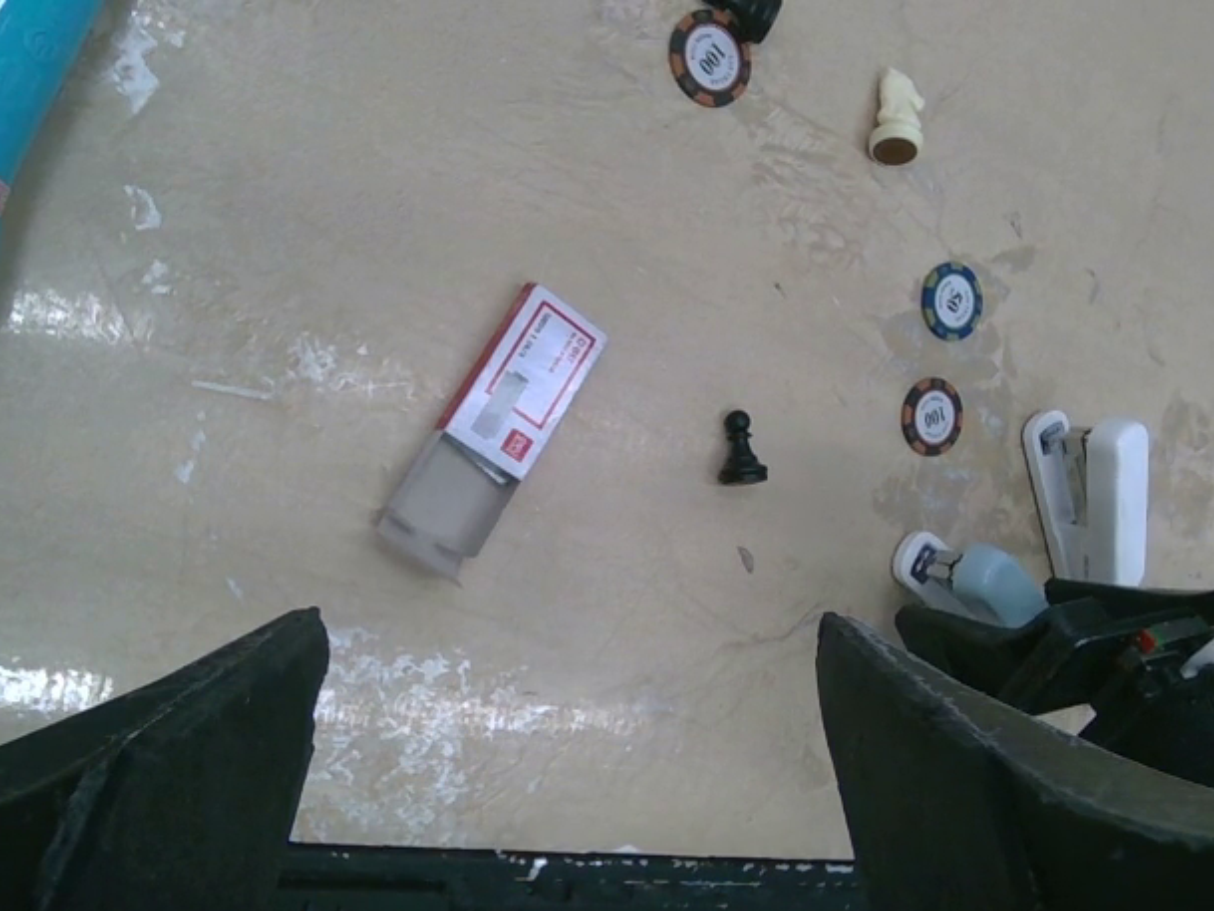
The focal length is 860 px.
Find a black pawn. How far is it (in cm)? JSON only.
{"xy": [742, 473], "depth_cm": 37.3}
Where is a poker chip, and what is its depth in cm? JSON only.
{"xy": [706, 50], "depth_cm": 36.3}
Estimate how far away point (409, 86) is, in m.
0.315
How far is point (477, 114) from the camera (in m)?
0.326
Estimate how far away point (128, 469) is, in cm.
28.6
